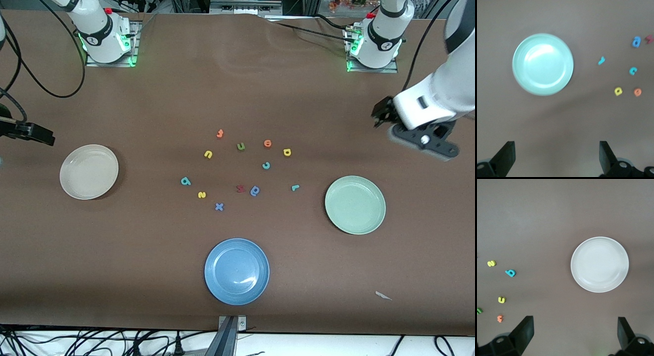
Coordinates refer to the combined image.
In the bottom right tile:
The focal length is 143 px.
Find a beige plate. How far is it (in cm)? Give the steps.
Position in the image: (599, 264)
Endpoints: (570, 264), (629, 264)
Span in pixels = 629 - 570 = 59 px
Real span ≈ 20.0 cm
Distance = focal length * real span / span in pixels = 143 * 20.0 / 59 = 48.5 cm
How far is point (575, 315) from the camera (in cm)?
57.2
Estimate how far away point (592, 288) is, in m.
0.522
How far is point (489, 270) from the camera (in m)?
0.523
